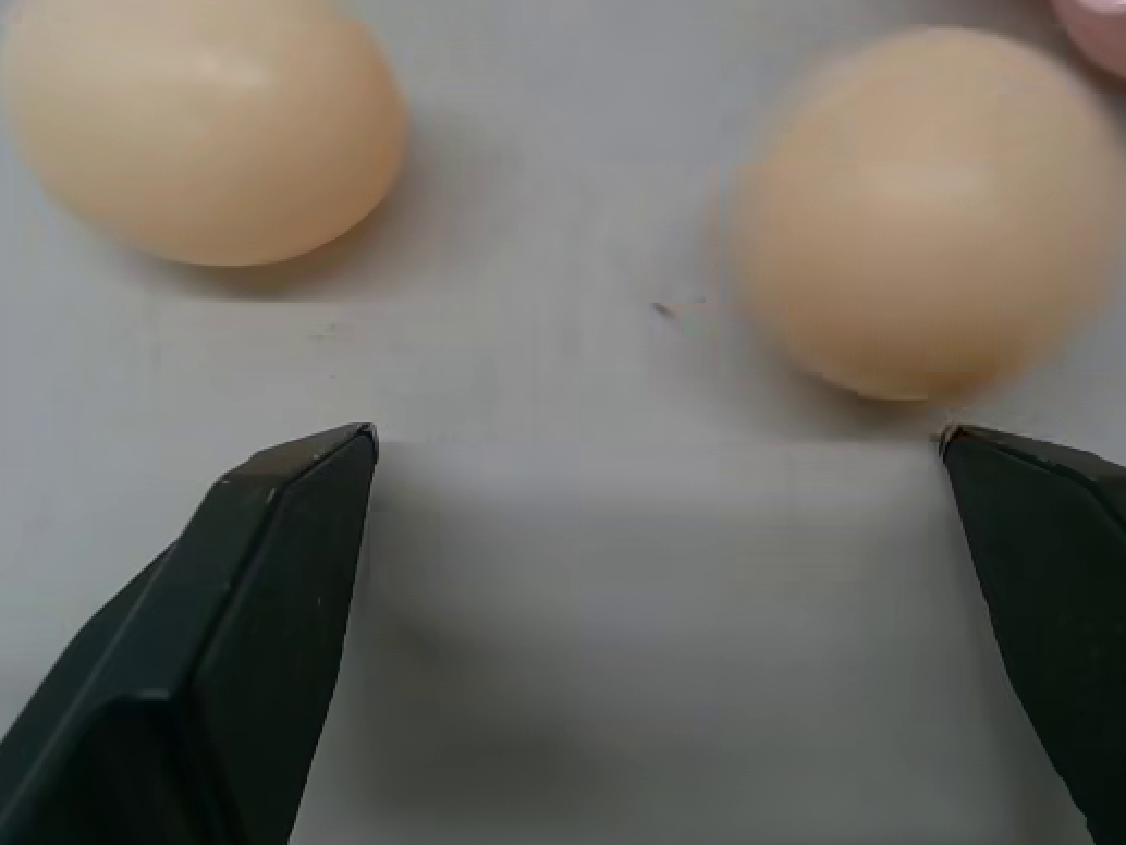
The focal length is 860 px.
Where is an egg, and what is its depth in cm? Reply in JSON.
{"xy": [199, 103], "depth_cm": 8.9}
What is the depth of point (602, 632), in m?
0.093
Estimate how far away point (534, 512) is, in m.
0.098
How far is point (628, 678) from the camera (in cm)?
9.2
